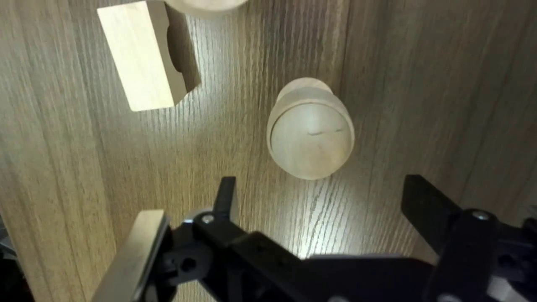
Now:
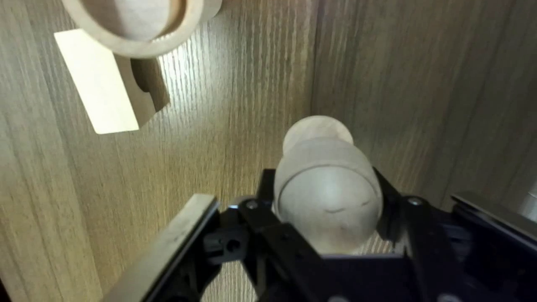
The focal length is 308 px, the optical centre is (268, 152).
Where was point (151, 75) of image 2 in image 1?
[184, 54]
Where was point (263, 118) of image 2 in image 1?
hidden
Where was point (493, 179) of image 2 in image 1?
[519, 160]
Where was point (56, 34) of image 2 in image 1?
[99, 10]
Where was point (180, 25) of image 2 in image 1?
out of view
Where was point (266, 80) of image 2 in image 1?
[297, 60]
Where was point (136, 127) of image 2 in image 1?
[170, 103]
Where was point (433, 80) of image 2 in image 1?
[462, 59]
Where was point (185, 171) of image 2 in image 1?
[212, 153]
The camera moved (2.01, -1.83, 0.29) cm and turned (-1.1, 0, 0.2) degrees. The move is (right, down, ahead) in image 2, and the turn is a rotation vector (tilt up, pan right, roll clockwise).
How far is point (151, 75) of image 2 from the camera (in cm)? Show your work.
Same point in image 1: (184, 54)
Lens distortion: small
With the camera's turn undone = (184, 54) rotated by (1.1, 0, -0.2) degrees = (183, 48)
Shift in x = 183 - 151 = 32 px
Pixels from centre = 183 - 268 = -85 px
Depth = (focal length * move right - pixels from centre * move ahead) / shift = (308 * 2.01 - (-85) * 0.29) / 32 = (619.08 - (-24.65)) / 32 = 643.73 / 32 = 20.1 cm
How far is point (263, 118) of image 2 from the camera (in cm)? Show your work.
Same point in image 1: hidden, so can't triangulate
Depth ≈ 20.9 cm
